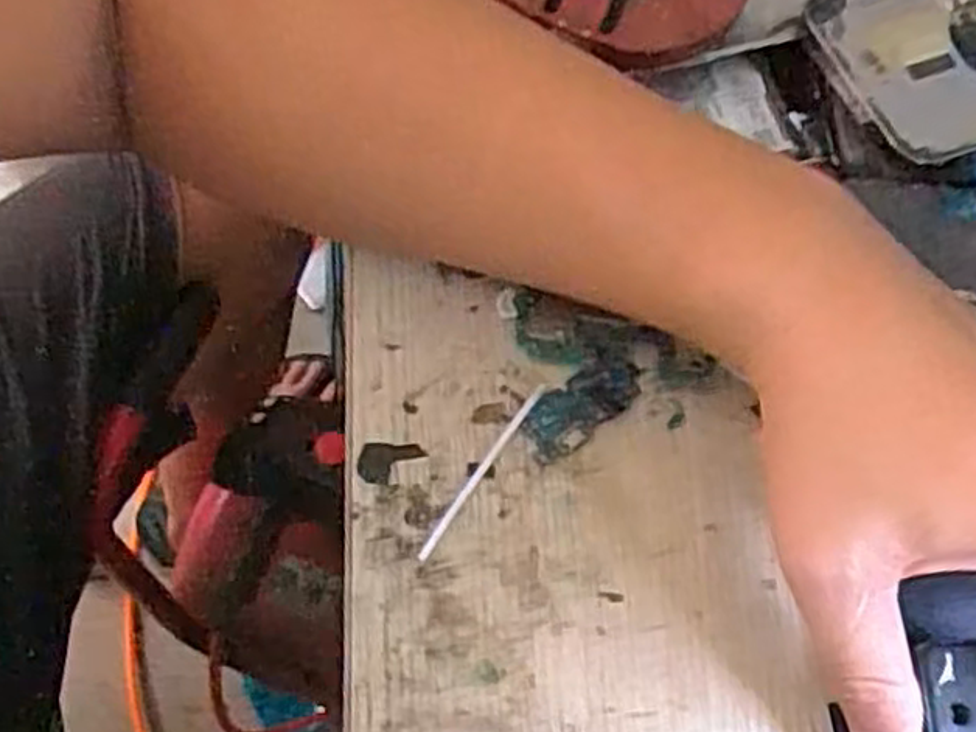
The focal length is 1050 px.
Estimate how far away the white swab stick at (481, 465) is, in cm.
33.3
